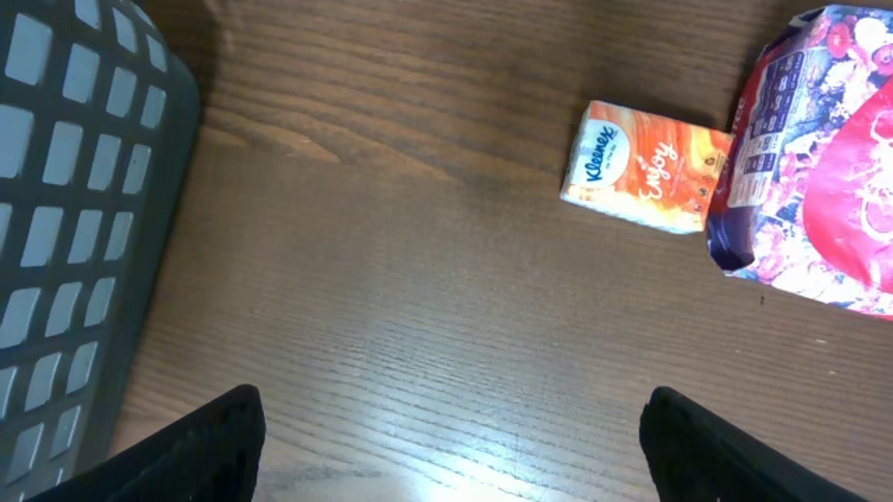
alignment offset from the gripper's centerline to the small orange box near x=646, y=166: right by 0.101 m, up by 0.010 m
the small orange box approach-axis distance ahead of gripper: 0.155 m
